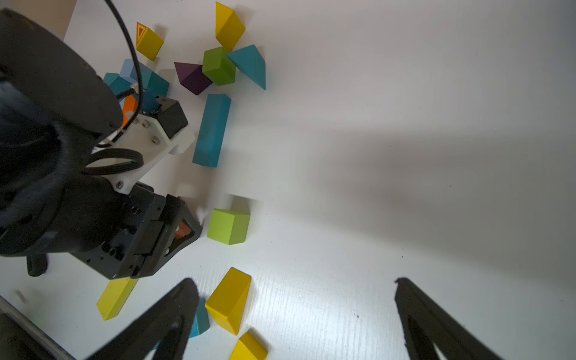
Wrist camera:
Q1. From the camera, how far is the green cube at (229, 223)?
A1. Approximately 21 centimeters.

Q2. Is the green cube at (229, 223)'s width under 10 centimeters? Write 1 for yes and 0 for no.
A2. 1

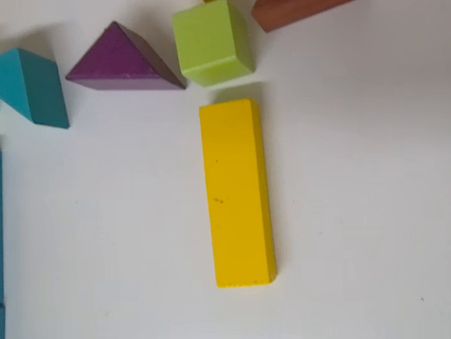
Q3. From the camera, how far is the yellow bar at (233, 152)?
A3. Approximately 22 centimeters.

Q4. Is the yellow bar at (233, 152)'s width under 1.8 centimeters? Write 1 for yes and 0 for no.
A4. 0

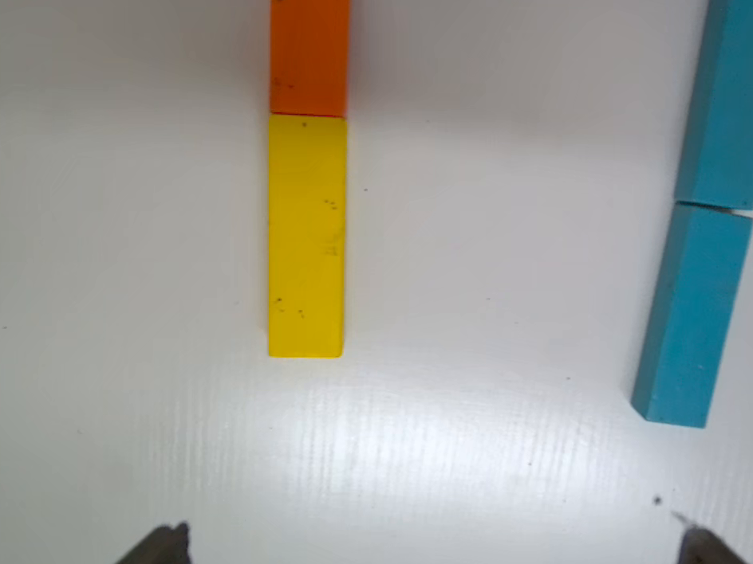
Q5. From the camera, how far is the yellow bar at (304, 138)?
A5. Approximately 21 centimeters.

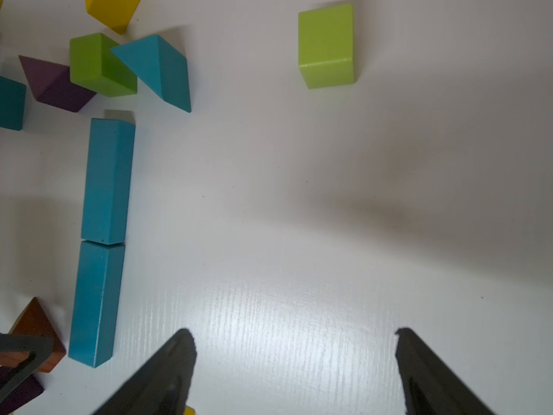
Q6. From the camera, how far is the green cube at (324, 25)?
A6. Approximately 14 centimeters.

